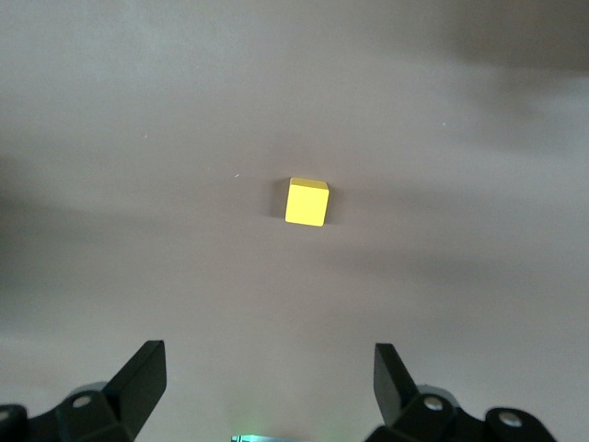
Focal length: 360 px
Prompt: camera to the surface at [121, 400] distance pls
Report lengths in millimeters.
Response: 113 millimeters

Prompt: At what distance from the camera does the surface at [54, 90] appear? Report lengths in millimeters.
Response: 457 millimeters

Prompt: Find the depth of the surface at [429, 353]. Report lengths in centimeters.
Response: 58 centimeters

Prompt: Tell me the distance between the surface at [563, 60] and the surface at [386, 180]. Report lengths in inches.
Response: 10 inches

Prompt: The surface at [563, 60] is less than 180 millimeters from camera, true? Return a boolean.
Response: false

